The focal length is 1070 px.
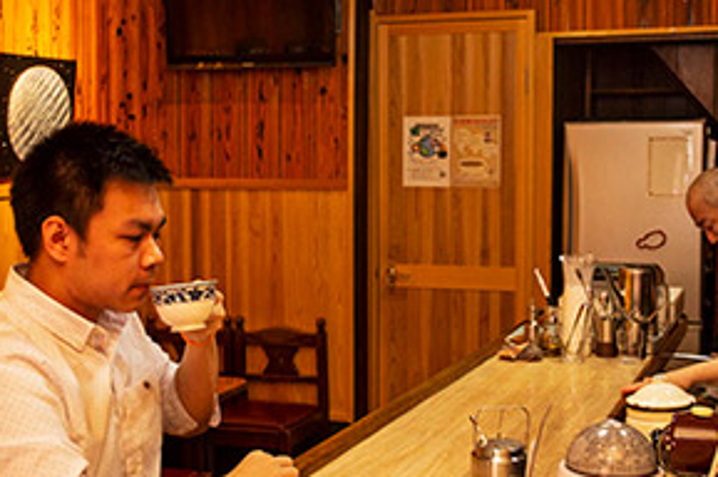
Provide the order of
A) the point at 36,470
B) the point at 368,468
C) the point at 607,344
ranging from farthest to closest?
the point at 607,344, the point at 368,468, the point at 36,470

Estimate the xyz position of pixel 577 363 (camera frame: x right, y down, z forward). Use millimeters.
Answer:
(660, 379, 3193)

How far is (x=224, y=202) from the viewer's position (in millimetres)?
6025

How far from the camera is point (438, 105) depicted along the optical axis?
5744mm

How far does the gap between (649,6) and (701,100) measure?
1.15 metres

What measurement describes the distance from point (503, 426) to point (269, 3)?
149 inches

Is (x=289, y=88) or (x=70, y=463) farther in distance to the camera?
(x=289, y=88)

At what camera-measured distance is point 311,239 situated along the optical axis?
583 cm

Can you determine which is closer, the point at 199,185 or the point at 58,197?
the point at 58,197

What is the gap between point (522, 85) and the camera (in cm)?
553

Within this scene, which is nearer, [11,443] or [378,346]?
[11,443]

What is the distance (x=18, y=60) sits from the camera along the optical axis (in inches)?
194

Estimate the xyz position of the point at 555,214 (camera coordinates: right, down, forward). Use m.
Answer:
(1.05, -0.13, 5.69)

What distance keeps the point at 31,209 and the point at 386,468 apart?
2.75 ft

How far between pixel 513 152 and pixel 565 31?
0.68m

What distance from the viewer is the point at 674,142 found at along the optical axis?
17.6 ft

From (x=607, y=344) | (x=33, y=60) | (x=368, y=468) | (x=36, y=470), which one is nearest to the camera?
(x=36, y=470)

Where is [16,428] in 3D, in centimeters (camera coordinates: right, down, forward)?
(-56, 31, 175)

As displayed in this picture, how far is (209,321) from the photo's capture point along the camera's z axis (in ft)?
7.41

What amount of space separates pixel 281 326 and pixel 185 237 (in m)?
0.81

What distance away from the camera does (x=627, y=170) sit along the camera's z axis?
5456mm

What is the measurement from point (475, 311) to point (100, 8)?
255 centimetres

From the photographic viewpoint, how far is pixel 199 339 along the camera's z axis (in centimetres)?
238
